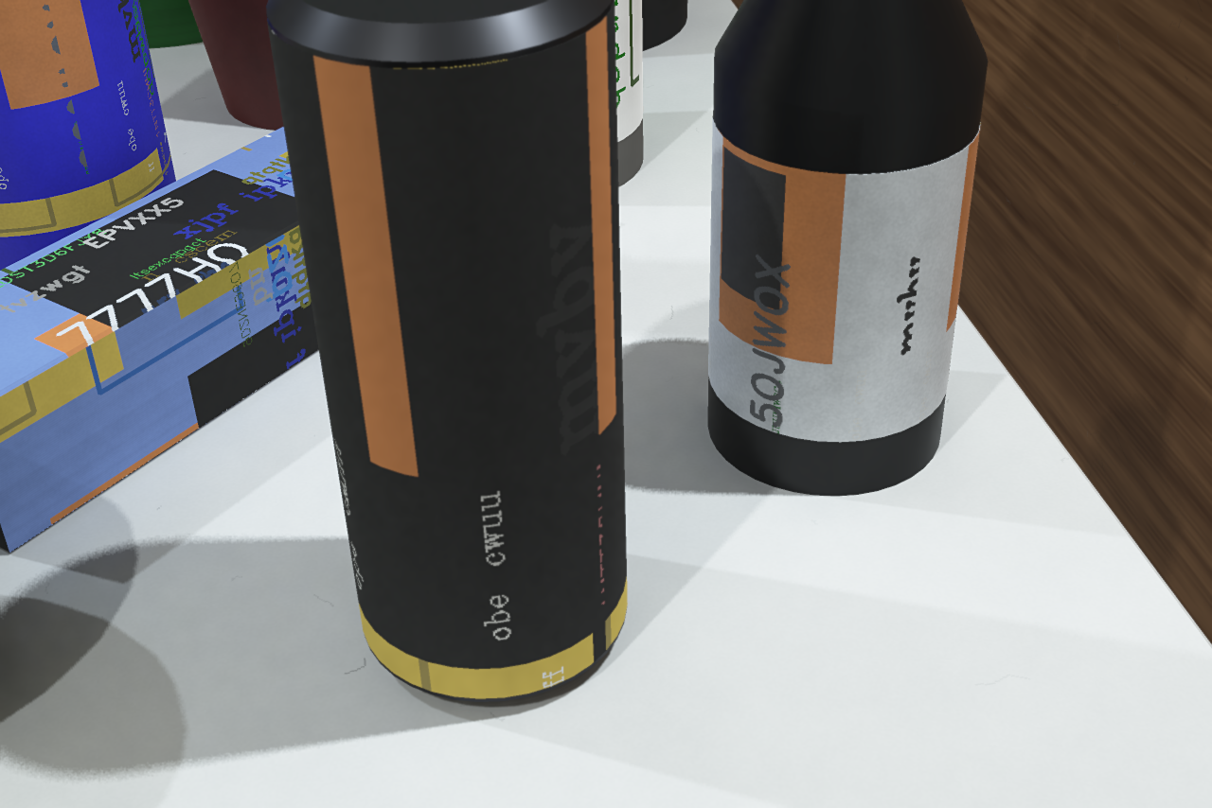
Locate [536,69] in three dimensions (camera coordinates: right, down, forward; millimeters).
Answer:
(-10, -48, 218)

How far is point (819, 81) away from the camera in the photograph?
0.940 feet

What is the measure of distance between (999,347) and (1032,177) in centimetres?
10.8

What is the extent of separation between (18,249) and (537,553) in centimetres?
19.5

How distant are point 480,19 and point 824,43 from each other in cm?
9.3

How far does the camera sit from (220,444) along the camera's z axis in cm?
36.0

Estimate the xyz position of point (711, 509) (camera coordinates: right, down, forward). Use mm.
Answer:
(23, 23, 336)

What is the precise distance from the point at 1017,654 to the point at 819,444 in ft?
0.204

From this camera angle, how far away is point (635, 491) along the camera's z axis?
34.2cm

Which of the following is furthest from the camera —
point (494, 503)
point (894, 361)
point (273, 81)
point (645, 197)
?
point (273, 81)

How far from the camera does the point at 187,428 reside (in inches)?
14.22

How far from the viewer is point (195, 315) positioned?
0.352m

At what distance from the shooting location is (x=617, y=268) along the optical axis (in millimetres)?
256

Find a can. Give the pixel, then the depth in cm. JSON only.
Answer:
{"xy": [467, 324], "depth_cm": 23.7}

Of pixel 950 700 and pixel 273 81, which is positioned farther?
pixel 273 81

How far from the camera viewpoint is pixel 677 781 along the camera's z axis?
27.3 cm

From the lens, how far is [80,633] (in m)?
0.308

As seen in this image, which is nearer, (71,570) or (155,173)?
(71,570)
